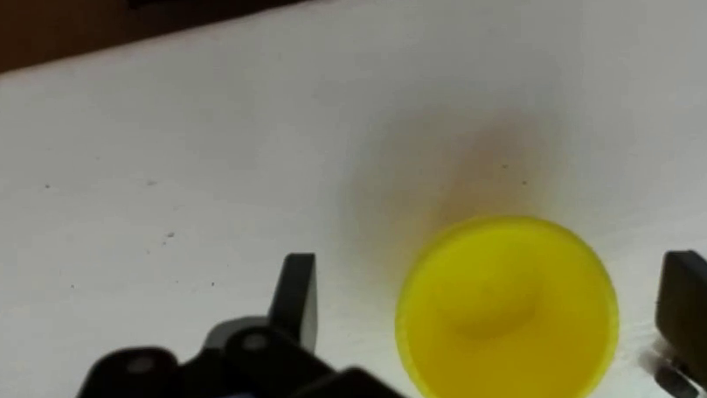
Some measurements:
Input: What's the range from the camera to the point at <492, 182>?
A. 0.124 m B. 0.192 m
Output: B
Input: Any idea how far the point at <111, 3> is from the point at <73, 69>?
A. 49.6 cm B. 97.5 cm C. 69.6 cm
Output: B
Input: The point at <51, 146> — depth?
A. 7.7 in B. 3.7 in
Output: A
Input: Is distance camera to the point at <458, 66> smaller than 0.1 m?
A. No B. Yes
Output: A
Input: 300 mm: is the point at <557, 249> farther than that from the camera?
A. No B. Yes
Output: A
